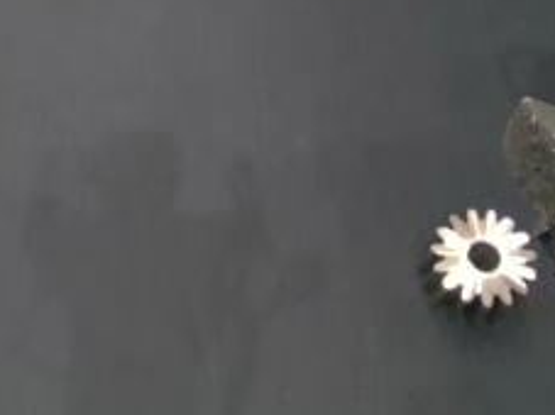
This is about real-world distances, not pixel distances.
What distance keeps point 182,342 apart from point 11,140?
157 millimetres

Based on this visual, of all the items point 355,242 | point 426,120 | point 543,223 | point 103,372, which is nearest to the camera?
point 543,223

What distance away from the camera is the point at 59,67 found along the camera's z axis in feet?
1.55

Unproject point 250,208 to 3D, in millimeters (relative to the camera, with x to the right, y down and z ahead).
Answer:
(-17, 0, 453)

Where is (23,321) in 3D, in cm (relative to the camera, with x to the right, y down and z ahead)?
(-13.7, 6.2, 41.8)

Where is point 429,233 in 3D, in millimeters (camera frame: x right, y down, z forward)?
(80, 13, 456)

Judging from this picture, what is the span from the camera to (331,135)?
0.47 metres

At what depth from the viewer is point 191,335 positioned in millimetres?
424

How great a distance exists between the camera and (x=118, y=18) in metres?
0.49

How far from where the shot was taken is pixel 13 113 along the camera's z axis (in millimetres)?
460

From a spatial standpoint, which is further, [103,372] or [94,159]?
[94,159]

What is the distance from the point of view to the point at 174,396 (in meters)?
0.41

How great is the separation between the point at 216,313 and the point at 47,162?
0.13 metres

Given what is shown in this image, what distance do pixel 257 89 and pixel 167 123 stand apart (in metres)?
0.06

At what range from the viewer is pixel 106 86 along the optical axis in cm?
47.2

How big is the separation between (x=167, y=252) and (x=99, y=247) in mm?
38

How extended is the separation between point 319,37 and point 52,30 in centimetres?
16.7

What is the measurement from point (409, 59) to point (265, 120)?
9.7cm

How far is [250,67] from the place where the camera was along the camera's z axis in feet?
1.59

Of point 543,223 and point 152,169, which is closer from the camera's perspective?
point 543,223

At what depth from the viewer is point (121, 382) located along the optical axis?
0.41 meters

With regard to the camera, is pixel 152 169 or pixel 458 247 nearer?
pixel 458 247

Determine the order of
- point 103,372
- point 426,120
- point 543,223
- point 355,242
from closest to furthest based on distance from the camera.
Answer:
point 543,223
point 103,372
point 355,242
point 426,120
